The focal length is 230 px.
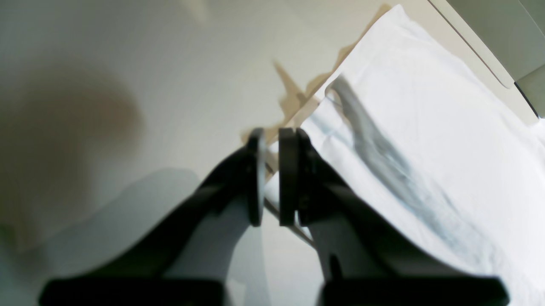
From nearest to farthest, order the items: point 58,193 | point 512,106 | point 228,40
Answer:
point 58,193 → point 228,40 → point 512,106

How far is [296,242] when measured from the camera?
0.186 m

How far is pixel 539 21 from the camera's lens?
1.293 ft

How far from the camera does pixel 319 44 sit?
29.3cm

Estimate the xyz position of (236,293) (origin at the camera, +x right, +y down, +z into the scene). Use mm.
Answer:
(-28, 97, 160)

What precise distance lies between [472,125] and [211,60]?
14.66 inches

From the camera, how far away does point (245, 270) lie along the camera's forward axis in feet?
0.550

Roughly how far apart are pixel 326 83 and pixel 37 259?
0.284 meters

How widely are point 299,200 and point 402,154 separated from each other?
0.713 ft

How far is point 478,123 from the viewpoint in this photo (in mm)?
344

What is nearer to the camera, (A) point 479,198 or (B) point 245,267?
(B) point 245,267

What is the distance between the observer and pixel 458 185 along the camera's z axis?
10.93 inches

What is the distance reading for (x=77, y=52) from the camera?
7.32 inches

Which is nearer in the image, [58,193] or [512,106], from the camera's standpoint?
[58,193]

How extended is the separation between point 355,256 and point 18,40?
0.273 metres

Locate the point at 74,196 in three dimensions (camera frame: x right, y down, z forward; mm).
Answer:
(-136, 27, 154)

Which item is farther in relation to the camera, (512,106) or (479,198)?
(512,106)

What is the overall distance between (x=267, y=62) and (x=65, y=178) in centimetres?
20.2

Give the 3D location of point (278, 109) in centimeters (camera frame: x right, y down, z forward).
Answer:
(0.1, -4.7, 23.4)

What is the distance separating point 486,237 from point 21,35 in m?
0.486

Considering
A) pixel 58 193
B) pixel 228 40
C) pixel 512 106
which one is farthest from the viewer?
pixel 512 106

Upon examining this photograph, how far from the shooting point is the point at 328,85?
27.0 centimetres

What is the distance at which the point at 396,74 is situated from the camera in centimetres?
32.2
